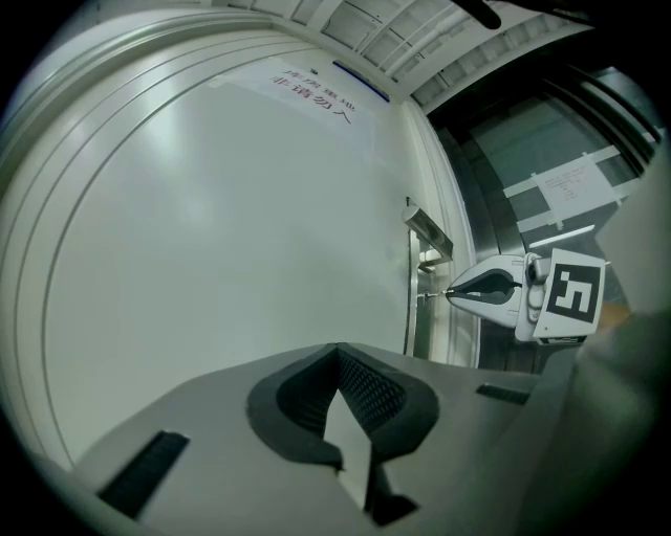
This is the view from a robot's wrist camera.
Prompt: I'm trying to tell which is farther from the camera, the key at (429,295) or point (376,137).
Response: Point (376,137).

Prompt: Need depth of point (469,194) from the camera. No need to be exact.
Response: Approximately 500 millimetres.

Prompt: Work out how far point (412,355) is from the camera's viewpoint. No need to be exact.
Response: Approximately 206 millimetres.

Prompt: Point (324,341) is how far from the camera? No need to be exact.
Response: Approximately 149 millimetres.

